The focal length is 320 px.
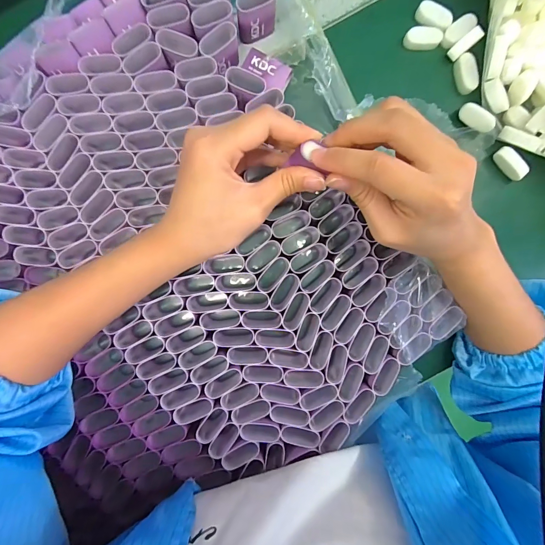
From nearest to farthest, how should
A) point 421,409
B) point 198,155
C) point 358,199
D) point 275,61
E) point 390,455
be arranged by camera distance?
point 198,155
point 358,199
point 390,455
point 275,61
point 421,409

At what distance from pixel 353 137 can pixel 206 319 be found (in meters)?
0.202

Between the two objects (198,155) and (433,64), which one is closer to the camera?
(198,155)

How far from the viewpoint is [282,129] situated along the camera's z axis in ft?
0.646

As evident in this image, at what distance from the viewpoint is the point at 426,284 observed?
276 mm

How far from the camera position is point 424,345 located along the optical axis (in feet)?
0.914

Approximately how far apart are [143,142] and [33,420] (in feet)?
0.792

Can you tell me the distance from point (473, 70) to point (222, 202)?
280 mm

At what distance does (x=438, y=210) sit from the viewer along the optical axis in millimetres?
184

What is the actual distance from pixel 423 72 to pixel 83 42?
0.309 metres

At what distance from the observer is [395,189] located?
7.29 inches

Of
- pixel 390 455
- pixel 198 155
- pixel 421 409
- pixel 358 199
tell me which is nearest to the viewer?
pixel 198 155

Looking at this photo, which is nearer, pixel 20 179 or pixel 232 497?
pixel 232 497

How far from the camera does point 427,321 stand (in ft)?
0.910

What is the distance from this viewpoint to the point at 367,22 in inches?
12.07

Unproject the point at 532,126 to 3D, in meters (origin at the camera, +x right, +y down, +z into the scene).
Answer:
(0.236, -0.133, 0.294)

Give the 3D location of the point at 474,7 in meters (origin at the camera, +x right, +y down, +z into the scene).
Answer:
(0.189, -0.248, 0.302)

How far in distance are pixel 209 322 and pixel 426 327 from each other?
0.195 meters

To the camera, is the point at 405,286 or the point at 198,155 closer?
the point at 198,155

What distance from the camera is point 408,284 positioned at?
27.7 centimetres

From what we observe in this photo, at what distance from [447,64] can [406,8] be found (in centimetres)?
6.5

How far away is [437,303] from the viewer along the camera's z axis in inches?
10.86

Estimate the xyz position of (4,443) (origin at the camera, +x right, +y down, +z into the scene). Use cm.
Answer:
(-17.0, 10.9, 20.5)
